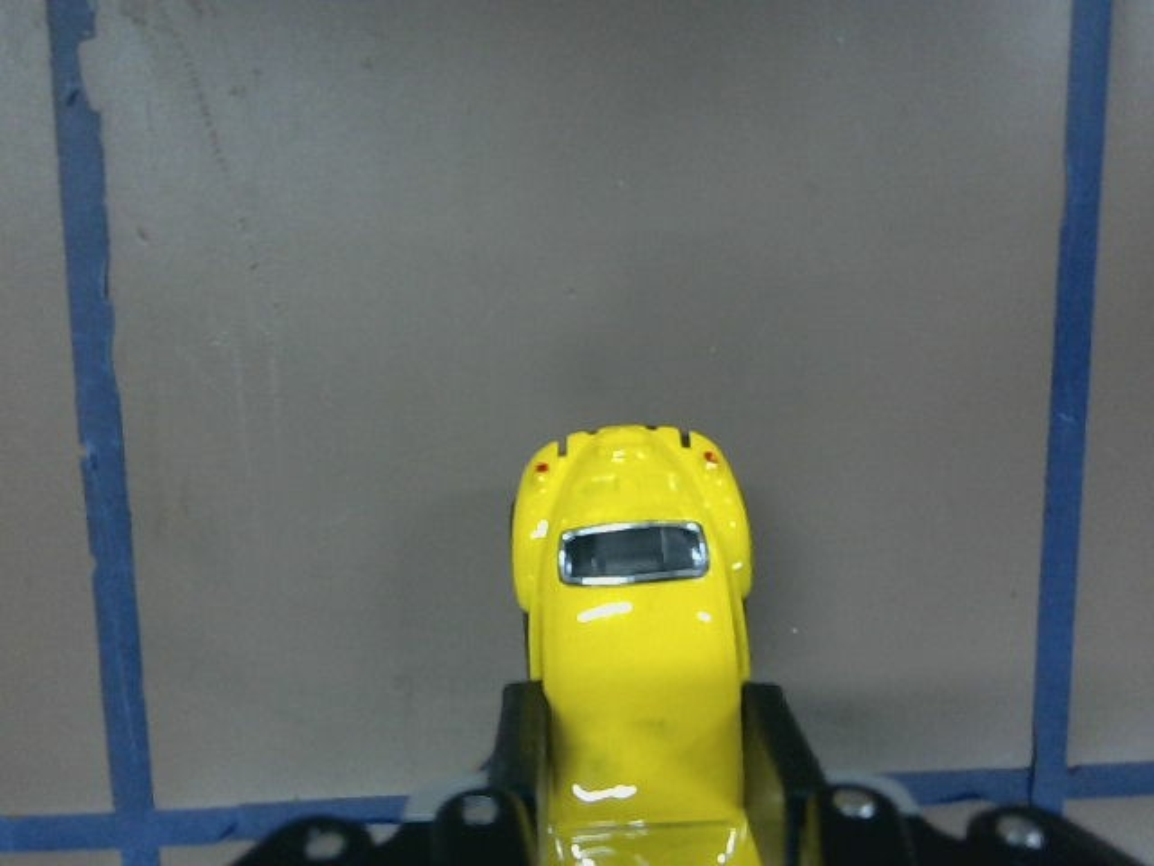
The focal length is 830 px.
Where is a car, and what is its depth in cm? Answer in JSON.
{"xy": [631, 524], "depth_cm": 15.4}
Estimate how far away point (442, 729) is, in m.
0.21
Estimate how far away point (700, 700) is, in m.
0.15
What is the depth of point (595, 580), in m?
0.15
